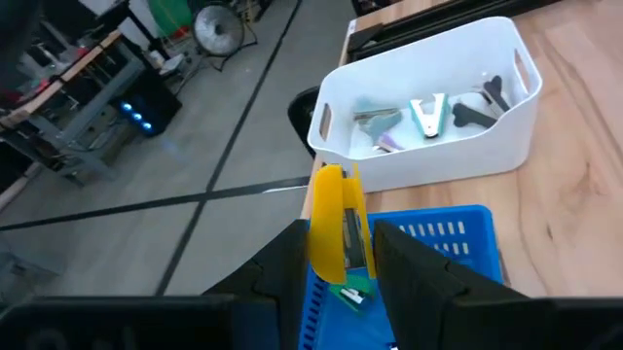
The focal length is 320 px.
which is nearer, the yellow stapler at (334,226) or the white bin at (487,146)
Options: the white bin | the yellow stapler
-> the yellow stapler
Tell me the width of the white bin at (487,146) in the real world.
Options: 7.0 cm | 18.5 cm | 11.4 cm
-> 18.5 cm
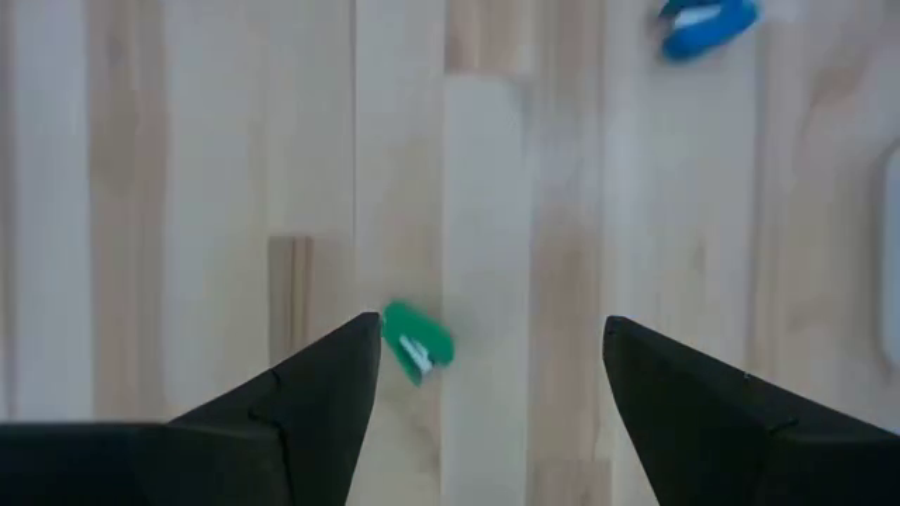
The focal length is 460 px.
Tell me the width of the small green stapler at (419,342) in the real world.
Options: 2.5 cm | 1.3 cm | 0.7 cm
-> 2.5 cm
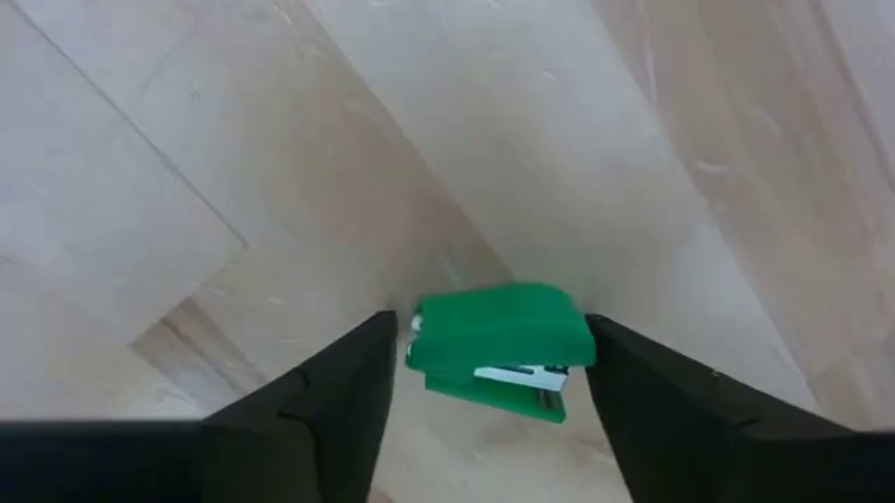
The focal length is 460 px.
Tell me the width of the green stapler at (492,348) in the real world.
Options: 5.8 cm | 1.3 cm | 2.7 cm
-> 2.7 cm
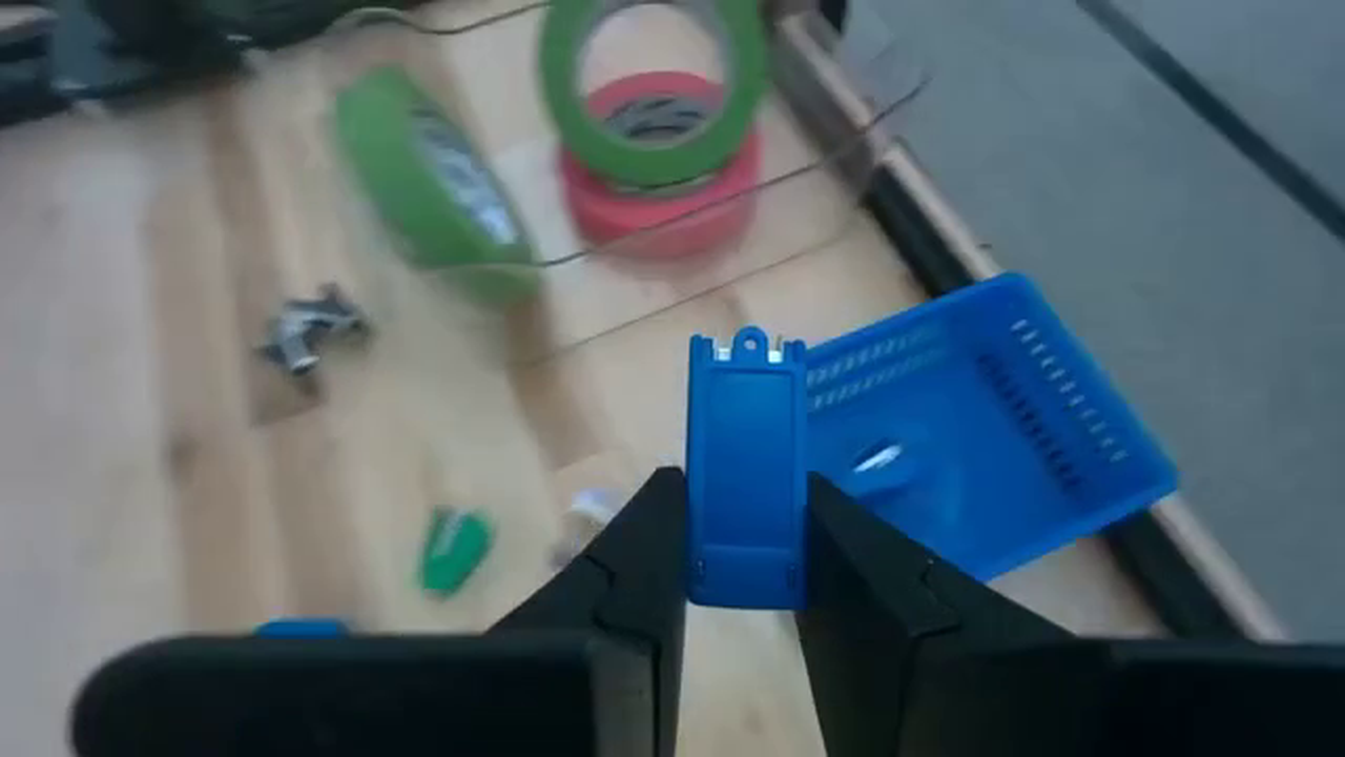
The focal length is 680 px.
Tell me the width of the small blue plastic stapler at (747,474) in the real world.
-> 1.7 cm
